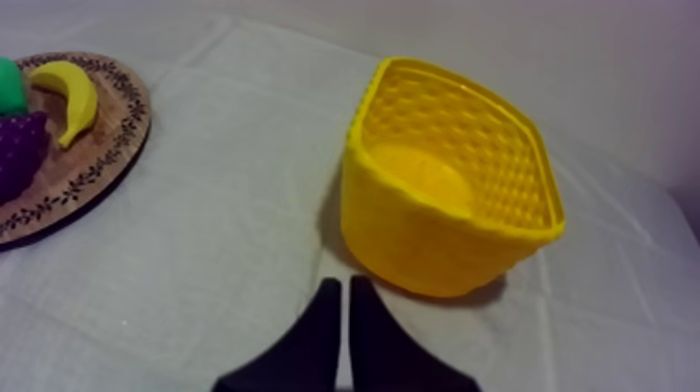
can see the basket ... true
